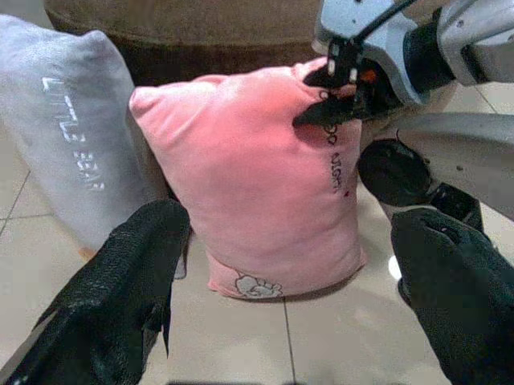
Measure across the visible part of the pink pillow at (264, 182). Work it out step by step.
Real size ≈ 24.3 cm
Endpoints: (177, 196), (355, 169)
Size in the image = √((355 - 177)² + (196 - 169)²) = 180 px
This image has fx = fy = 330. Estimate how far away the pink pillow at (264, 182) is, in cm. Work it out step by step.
Depth = focal length · real size / size in the image = 330 · 24.3 / 180 = 44.5 cm
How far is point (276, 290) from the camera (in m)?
0.55
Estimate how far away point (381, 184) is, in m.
0.43
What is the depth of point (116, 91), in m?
0.39
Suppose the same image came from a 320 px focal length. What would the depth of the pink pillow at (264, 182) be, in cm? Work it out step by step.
Depth = focal length · real size / size in the image = 320 · 24.3 / 180 = 43.2 cm
